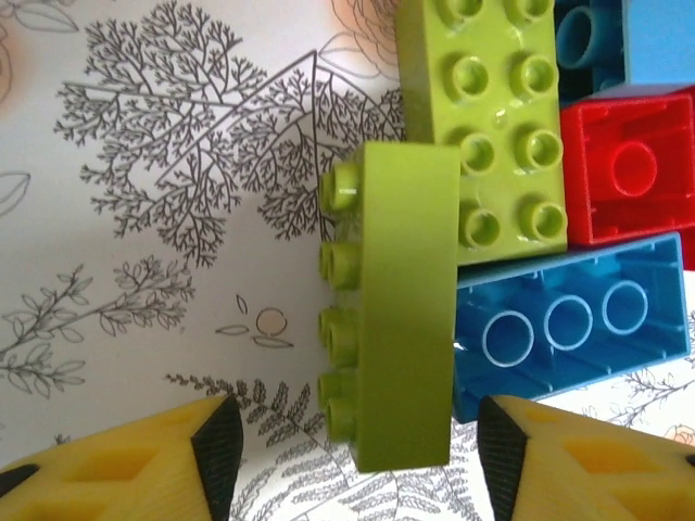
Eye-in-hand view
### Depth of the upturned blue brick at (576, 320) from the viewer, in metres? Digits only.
0.101

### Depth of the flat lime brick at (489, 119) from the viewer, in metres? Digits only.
0.093

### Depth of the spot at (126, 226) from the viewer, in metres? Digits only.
0.098

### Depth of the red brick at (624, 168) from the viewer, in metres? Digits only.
0.100

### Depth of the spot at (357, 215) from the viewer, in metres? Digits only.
0.081

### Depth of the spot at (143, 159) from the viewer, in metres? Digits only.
0.098

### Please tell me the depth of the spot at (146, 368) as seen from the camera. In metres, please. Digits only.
0.101

